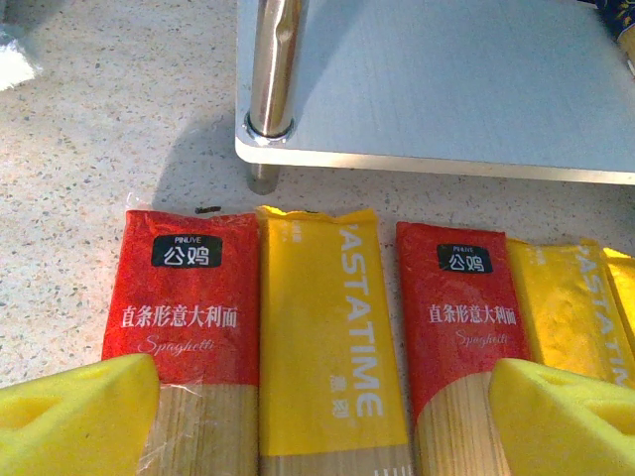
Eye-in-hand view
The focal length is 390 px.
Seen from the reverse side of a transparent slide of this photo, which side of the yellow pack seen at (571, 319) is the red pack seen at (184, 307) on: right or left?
Right.
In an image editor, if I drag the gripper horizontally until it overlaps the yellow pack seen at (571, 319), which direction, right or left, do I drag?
Right.
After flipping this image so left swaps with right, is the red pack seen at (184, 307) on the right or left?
Right.
